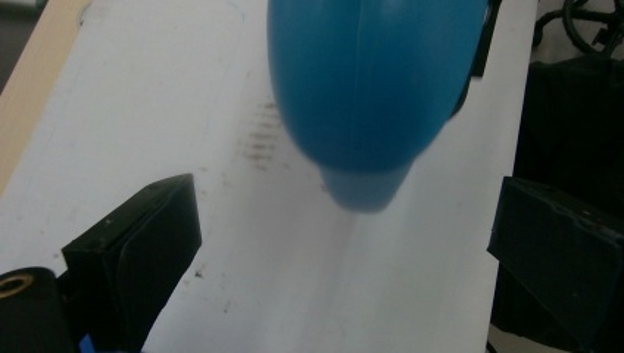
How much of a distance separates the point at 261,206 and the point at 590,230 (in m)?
0.269

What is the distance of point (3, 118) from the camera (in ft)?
1.216

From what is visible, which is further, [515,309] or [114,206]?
[515,309]

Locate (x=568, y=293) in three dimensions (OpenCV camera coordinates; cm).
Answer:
(5.5, 2.5, 6.8)

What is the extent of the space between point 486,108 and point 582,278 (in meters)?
0.281

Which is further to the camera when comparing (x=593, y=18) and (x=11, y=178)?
(x=593, y=18)

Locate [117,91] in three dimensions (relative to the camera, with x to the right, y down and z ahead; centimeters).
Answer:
(-22.2, -9.7, 36.1)

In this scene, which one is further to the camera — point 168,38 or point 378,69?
point 168,38

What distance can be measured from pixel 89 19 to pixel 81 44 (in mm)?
35

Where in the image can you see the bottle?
(368, 94)

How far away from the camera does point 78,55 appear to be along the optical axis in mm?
380

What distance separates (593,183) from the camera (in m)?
0.364

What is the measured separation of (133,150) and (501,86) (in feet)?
1.255

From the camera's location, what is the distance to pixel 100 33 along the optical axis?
15.10 inches

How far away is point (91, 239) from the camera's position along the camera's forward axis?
0.060m

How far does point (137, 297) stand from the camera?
0.216ft

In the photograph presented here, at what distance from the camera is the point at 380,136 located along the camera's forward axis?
0.080 m

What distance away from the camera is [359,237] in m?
0.292
